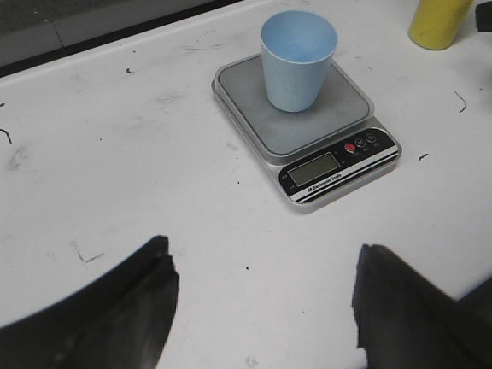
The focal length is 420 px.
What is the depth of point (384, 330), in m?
0.098
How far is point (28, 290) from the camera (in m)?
0.375
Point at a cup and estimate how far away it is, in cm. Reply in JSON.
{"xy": [299, 42], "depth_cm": 43.4}
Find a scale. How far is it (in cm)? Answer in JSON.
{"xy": [319, 153], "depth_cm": 45.1}
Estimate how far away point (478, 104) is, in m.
0.534
